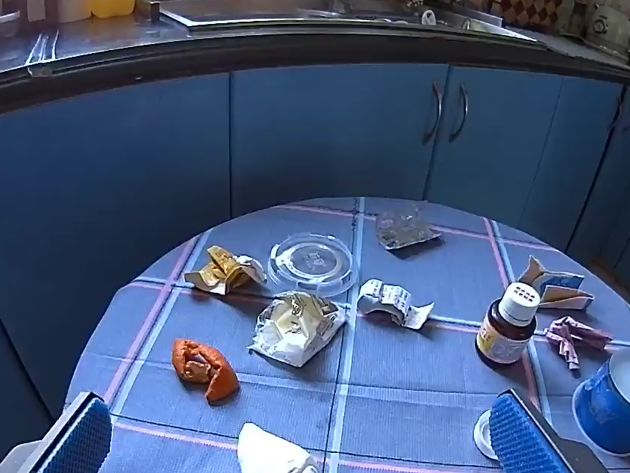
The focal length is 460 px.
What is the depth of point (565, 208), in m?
1.147
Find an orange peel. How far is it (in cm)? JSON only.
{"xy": [204, 369], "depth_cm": 33.2}
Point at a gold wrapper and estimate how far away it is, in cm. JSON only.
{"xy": [227, 270], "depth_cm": 40.4}
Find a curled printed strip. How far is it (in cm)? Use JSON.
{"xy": [395, 304], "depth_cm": 39.5}
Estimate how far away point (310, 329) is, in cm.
36.4
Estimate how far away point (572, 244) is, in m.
1.293
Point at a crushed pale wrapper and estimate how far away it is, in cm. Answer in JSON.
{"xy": [298, 328], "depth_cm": 36.5}
